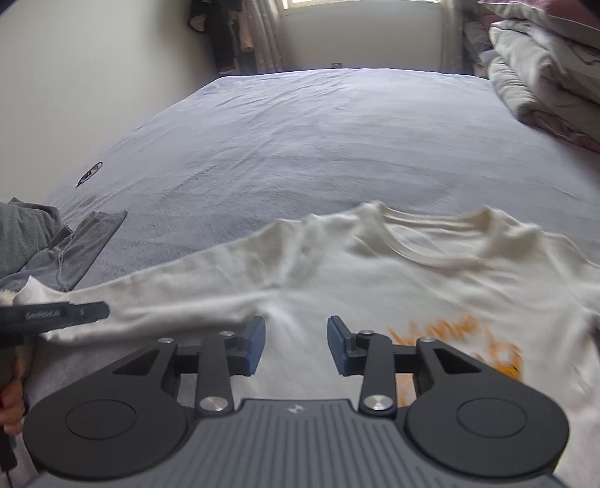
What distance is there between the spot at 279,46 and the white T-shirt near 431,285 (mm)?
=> 2473mm.
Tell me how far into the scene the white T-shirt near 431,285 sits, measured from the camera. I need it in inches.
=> 9.5in.
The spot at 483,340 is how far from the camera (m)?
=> 0.189m.
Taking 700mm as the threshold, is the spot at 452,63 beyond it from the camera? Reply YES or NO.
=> YES.
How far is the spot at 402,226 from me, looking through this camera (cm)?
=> 29.9cm.
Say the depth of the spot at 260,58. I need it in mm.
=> 1931mm.
